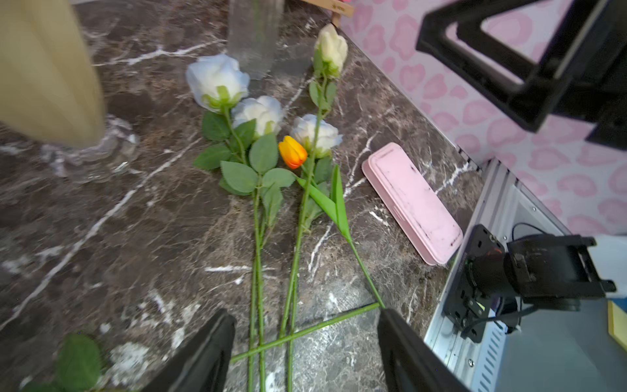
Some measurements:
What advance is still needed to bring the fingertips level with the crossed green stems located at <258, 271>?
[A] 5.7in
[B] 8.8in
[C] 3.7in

[A]

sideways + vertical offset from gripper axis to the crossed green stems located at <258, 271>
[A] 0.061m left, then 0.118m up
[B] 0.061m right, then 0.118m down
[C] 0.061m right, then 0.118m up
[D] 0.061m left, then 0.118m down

[D]

